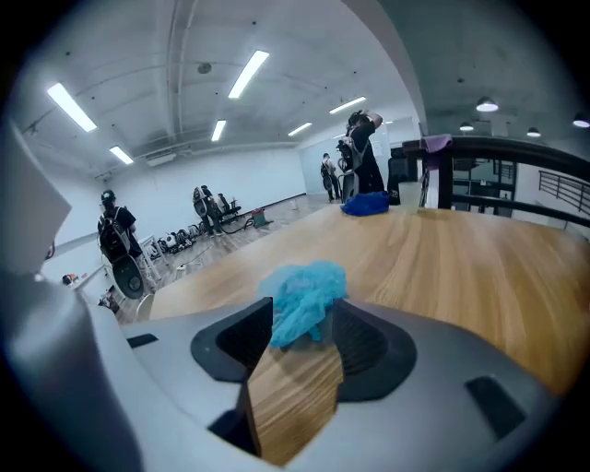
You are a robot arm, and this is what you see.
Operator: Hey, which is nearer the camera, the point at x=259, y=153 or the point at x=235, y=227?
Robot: the point at x=235, y=227
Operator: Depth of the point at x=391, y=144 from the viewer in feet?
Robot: 12.2 ft
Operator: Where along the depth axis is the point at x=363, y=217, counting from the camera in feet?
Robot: 1.5 ft
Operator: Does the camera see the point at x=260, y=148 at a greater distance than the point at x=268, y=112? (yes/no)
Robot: yes
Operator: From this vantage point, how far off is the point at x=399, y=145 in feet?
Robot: 11.6 ft
